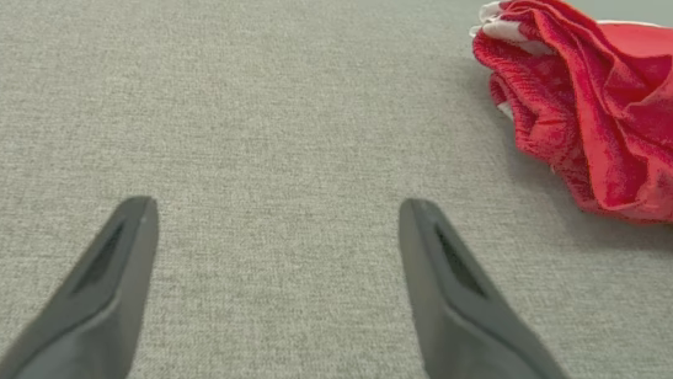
Q: Checking: how far is the point at (636, 70) from my camera right now (cm)?
A: 23.4 cm
Q: Checking: how far is the point at (509, 42) from my camera right now (cm)?
A: 30.3 cm
Q: Checking: how far is the point at (199, 27) from my camera right now (cm)?
A: 33.3 cm
Q: Checking: how far is the point at (101, 102) from my camera right now (cm)?
A: 25.9 cm
Q: Checking: how far is the point at (485, 84) from my camera right now (cm)?
A: 33.8 cm
Q: Checking: how far is the point at (196, 279) from my camera right now (cm)?
A: 19.9 cm
